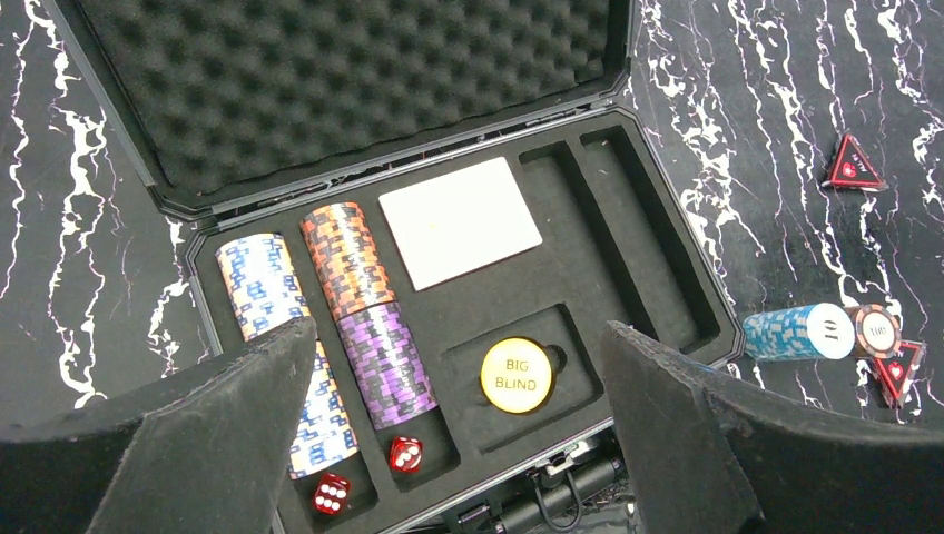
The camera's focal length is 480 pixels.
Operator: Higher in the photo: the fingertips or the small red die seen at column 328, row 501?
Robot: the fingertips
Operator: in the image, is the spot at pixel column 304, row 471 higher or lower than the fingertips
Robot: lower
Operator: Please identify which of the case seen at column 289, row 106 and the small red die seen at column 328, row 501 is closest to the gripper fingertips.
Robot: the small red die
